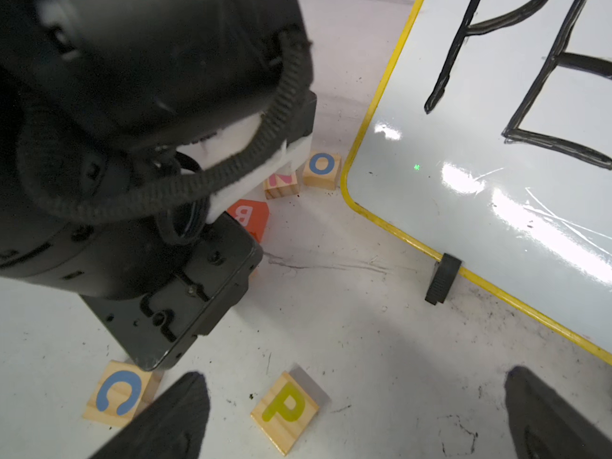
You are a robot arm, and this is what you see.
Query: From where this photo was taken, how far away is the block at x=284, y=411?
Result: 0.188 m
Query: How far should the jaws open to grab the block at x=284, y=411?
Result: 0.029 m
